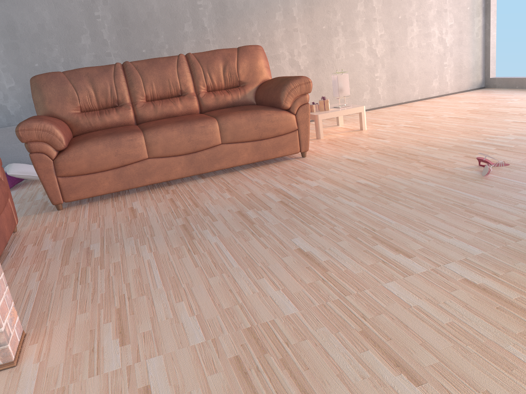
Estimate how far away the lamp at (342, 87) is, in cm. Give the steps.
Endpoints: (339, 72), (343, 107)
True size ≈ 36.8 cm
Size in pixels = √((343 - 339)² + (107 - 72)²) = 35 px
Focal length ≈ 460 px
Depth = focal length × true size / size in pixels = 460 × 36.8 / 35 = 483.7 cm
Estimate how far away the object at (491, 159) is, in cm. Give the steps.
Endpoints: (477, 156), (508, 165)
True size ≈ 20.2 cm
Size in pixels = √((508 - 477)² + (165 - 156)²) = 32 px
Depth = focal length × true size / size in pixels = 460 × 20.2 / 32 = 290.4 cm
